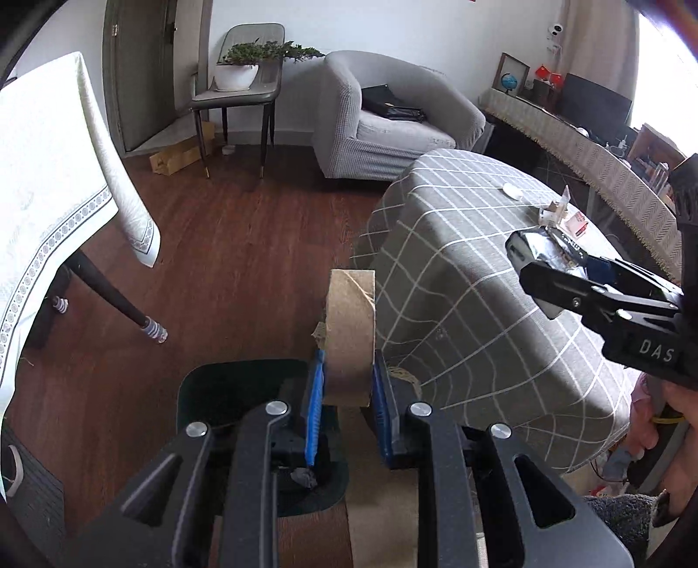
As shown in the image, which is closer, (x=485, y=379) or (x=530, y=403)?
(x=530, y=403)

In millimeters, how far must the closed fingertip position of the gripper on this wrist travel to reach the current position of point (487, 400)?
127

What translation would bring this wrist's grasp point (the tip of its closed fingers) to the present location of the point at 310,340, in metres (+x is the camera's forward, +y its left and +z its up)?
(0.578, 0.097, -0.101)

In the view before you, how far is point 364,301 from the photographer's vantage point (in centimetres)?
11.5

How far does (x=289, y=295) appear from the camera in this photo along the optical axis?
2.593 ft

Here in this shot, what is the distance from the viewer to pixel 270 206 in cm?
105.6

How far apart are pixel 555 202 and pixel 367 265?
13.12 inches

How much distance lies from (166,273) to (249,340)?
16.11 inches

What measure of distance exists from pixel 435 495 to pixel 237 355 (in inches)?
26.88

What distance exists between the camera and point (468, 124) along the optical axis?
3.130ft

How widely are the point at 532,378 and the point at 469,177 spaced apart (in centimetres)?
27.3

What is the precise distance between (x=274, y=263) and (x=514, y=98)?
1.57m

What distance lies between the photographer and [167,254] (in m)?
0.81

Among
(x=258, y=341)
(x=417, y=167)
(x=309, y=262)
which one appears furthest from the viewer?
(x=309, y=262)

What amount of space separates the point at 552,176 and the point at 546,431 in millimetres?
1818

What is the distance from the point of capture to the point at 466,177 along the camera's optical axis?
310 mm

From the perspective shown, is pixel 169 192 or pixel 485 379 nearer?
pixel 485 379

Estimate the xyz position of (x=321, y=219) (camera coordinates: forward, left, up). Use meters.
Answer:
(1.045, 0.101, 0.281)

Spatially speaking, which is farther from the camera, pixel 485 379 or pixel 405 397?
pixel 485 379

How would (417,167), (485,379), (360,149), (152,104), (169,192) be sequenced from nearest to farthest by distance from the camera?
(485,379) < (417,167) < (360,149) < (169,192) < (152,104)

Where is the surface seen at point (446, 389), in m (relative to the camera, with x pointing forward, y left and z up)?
(0.233, -0.096, -0.096)

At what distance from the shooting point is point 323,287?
82.9 cm

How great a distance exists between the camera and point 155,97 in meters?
1.41

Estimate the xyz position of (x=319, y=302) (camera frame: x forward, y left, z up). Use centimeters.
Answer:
(78.9, 7.9, -3.8)

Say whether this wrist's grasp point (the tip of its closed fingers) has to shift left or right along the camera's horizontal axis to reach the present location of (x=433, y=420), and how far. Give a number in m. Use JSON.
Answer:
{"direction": "right", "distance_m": 0.027}

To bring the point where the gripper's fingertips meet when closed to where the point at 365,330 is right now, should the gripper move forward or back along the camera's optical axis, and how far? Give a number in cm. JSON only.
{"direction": "back", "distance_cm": 2.0}

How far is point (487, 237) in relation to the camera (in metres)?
0.22
